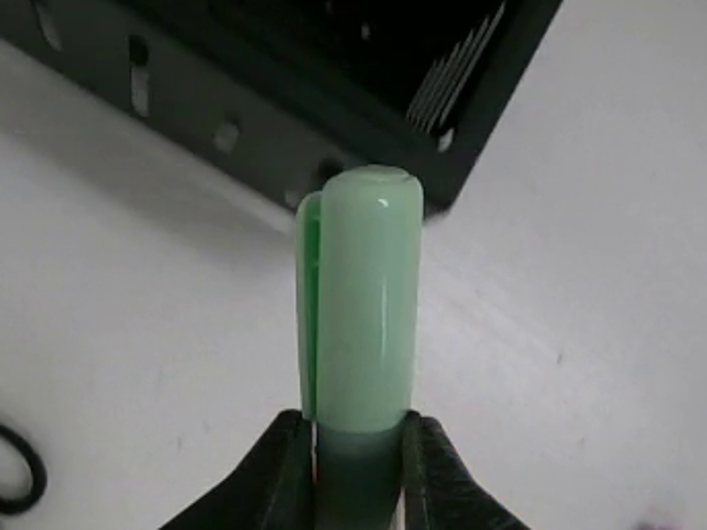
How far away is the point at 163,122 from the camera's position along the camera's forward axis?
29.7 cm

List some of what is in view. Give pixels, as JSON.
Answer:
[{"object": "boxy black mesh organiser", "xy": [251, 66]}]

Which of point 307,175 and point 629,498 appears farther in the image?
point 629,498

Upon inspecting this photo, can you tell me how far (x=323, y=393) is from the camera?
0.423 ft

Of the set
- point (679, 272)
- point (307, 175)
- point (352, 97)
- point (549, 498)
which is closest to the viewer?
point (352, 97)

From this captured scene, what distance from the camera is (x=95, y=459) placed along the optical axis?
317mm

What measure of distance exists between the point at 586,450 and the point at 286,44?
24.7cm

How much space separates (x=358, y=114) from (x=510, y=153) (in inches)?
6.59

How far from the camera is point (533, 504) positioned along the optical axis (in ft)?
1.183

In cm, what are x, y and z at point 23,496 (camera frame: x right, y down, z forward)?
(-12.7, 8.9, 30.8)

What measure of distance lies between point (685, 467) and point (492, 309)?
13.0 cm

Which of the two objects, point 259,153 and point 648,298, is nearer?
point 259,153

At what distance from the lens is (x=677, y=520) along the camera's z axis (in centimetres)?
37.9

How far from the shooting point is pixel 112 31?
0.231 m

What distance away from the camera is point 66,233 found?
321mm

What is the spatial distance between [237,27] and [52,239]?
0.147 meters

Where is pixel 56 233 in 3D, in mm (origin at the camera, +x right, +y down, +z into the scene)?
(-115, -12, 321)

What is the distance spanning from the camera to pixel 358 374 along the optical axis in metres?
0.126
